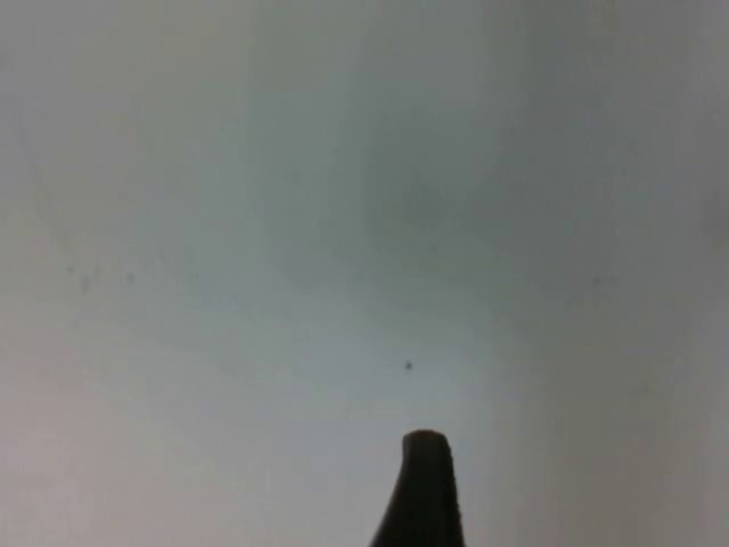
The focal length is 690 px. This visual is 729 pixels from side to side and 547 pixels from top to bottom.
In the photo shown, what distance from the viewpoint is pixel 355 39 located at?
21.6cm

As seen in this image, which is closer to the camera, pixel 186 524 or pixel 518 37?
pixel 518 37

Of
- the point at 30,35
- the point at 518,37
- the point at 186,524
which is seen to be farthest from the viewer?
the point at 186,524

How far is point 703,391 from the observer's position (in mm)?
220

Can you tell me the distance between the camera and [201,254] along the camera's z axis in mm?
235

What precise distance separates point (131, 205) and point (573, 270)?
0.482ft

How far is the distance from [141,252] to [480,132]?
11.9 centimetres

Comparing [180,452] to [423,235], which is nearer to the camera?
[423,235]

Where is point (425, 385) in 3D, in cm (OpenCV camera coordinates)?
(2.1, 3.1, 23.2)

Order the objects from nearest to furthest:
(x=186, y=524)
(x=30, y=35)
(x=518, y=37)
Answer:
1. (x=518, y=37)
2. (x=30, y=35)
3. (x=186, y=524)

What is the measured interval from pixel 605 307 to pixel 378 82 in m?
0.100

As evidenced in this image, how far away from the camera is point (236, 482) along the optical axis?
0.247 metres

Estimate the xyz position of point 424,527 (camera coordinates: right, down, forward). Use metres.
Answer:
(0.008, 0.029, 0.087)

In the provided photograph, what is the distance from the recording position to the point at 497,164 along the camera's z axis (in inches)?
8.54

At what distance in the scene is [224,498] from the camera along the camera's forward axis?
24.9 centimetres

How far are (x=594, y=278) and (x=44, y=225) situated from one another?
18.4 centimetres

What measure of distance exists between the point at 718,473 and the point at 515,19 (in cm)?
15.5

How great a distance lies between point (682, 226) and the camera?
0.697 feet

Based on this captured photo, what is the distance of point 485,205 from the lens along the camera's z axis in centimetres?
21.9

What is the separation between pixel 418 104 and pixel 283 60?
0.148 ft

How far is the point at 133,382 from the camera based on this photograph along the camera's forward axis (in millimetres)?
246

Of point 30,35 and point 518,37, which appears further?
point 30,35

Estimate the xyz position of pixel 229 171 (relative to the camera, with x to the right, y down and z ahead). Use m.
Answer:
(-0.044, -0.040, 0.229)
